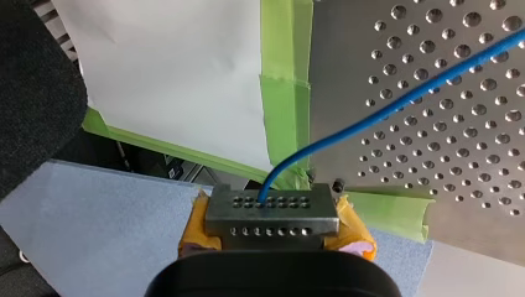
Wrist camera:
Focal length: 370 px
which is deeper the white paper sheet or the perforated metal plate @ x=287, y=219 white paper sheet
